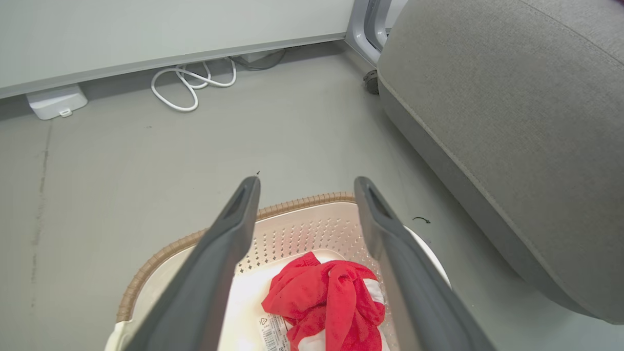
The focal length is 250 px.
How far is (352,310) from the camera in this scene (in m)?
0.265

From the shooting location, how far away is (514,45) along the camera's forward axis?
0.947ft

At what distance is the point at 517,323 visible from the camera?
392 millimetres

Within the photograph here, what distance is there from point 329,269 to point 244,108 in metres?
0.425

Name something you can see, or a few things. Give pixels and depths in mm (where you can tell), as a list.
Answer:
- cream basket (295, 227): 322 mm
- grey seat (511, 117): 309 mm
- small white box (55, 99): 477 mm
- coiled white cable (193, 82)

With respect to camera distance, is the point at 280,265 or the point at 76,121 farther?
the point at 76,121

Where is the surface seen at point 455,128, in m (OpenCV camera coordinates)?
(0.226, -0.074, 0.384)

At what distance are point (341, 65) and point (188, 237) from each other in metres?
0.640

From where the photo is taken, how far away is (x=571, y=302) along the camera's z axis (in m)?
0.309

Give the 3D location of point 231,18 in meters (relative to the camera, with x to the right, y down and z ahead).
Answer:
(-0.170, -0.334, 0.512)

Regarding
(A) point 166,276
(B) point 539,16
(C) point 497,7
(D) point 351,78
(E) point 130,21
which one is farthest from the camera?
(D) point 351,78

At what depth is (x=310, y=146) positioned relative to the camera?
1.770 ft

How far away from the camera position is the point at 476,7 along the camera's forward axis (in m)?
0.319

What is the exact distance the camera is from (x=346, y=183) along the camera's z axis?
0.499m

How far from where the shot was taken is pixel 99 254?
0.373m

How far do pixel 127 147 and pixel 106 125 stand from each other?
0.083 metres

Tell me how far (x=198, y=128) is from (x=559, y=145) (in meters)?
0.586

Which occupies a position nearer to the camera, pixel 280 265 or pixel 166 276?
pixel 166 276
